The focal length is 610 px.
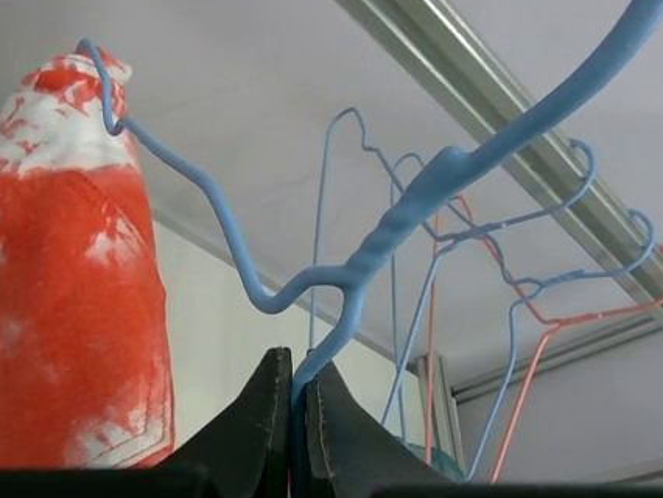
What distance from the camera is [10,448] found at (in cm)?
21.5

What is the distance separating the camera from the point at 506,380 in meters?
1.100

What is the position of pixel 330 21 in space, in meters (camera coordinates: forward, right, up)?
(0.622, -0.002, 0.227)

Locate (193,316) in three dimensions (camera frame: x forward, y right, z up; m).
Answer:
(0.763, -0.176, -0.087)

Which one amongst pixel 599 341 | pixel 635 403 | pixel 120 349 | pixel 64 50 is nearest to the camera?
pixel 120 349

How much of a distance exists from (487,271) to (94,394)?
0.791m

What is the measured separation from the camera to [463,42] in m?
0.295

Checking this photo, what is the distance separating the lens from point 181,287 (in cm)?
77.1

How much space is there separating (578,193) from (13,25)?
56.7 centimetres

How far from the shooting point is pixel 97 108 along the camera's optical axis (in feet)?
0.906

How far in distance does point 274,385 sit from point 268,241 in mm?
767

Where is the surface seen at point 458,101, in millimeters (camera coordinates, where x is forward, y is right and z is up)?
(316, 64, 74)

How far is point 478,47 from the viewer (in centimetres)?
31.0

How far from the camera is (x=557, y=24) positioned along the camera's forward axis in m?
0.616

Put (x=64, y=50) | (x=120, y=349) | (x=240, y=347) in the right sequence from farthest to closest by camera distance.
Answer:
1. (x=240, y=347)
2. (x=64, y=50)
3. (x=120, y=349)

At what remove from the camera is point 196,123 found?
71.5 centimetres

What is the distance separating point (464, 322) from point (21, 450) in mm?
898

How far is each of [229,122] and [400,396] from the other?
20.40 inches

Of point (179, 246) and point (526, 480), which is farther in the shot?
point (526, 480)

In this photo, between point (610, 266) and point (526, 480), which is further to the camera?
point (526, 480)

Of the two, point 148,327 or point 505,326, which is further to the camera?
point 505,326

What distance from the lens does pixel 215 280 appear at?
822 mm

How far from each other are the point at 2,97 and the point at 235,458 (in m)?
0.725
